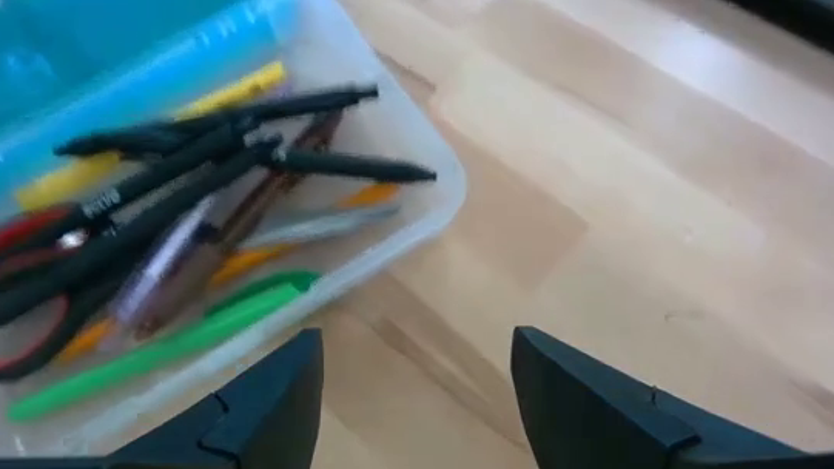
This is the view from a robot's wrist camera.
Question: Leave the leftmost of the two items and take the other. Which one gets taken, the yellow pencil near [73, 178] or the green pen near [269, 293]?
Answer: the green pen

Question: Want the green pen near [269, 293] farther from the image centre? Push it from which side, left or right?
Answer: right

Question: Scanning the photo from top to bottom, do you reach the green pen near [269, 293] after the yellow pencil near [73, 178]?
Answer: yes

